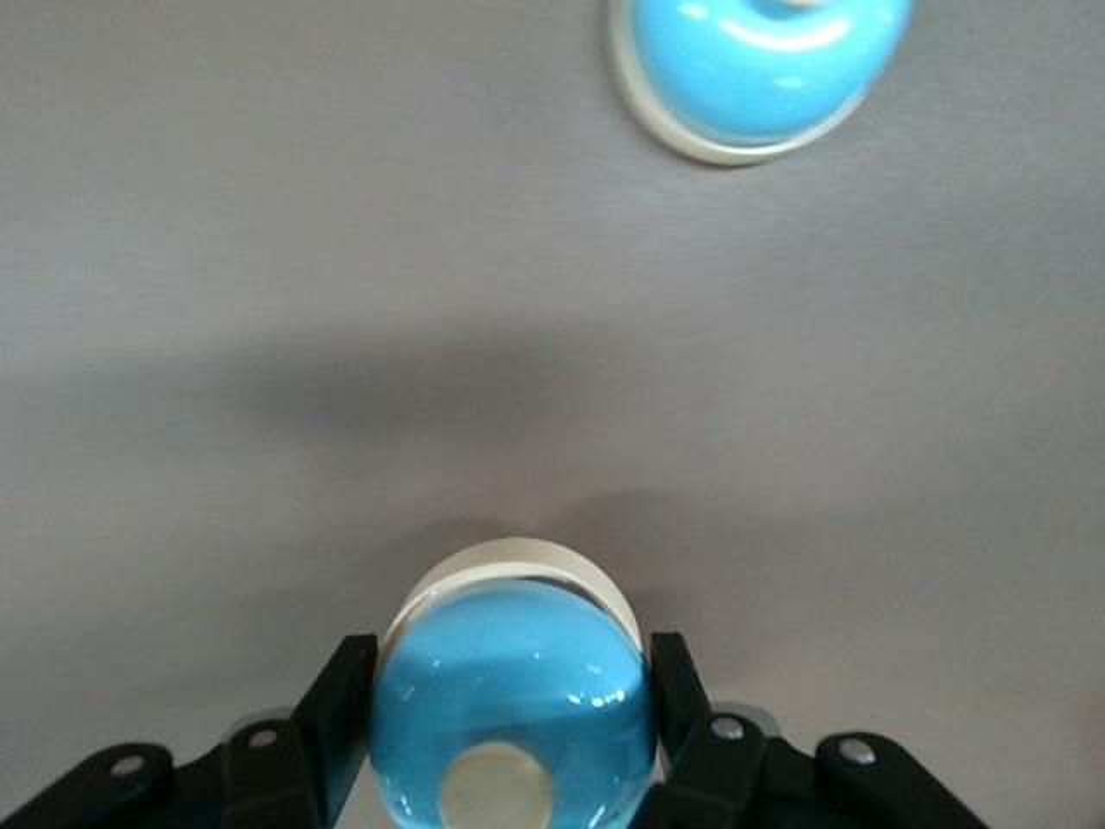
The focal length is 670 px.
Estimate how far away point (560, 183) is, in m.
0.172
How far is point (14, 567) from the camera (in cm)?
19.5
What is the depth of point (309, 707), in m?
0.123
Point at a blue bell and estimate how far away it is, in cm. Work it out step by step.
Position in the image: (734, 82)
Opposite edges: (618, 82), (871, 82)
Apparent span = 871 - 618 = 253 px
Physical span: about 5.8 cm
Depth = focal length * physical span / apparent span = 670 * 5.8 / 253 = 15.4 cm
